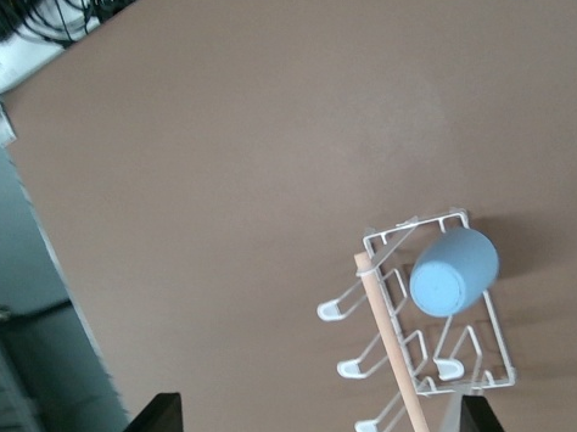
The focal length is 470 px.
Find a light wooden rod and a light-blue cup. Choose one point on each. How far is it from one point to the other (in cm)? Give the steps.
Light wooden rod: at (396, 368), depth: about 44.7 cm
Light-blue cup: at (454, 269), depth: about 41.5 cm
Gap across the image: about 10.7 cm
Depth gap = 44.7 - 41.5 = 3.2 cm
Distance = sqrt(gap across the image^2 + depth gap^2) = sqrt(10.7^2 + 3.2^2) = 11.2 cm
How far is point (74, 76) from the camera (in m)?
0.73
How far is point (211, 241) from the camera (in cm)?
72.0
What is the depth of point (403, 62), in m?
0.54
